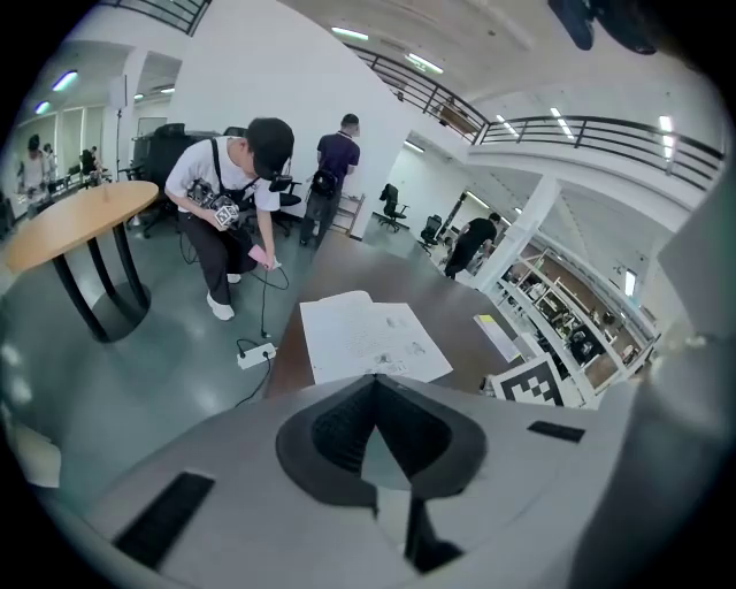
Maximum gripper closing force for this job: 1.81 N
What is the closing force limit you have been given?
1.81 N at most
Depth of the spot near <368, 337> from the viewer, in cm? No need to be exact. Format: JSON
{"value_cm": 40}
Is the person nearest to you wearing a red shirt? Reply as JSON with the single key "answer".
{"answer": "no"}
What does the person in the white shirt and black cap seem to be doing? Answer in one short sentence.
They are bending down and handling a cable near a power strip on the floor.
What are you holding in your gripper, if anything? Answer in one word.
Nothing
